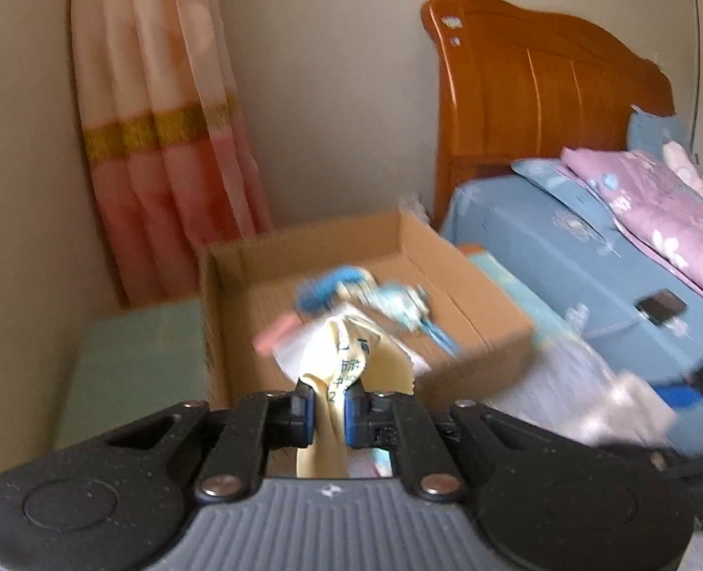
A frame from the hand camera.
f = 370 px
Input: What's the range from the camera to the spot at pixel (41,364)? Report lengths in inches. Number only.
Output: 11.4
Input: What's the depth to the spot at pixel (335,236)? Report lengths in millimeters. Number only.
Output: 443
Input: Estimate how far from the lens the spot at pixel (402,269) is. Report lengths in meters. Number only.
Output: 0.455
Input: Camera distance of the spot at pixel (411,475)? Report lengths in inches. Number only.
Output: 2.5
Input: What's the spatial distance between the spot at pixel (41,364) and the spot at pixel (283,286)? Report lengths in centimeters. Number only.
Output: 30.3
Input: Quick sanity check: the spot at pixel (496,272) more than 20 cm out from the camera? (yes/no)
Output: Yes.
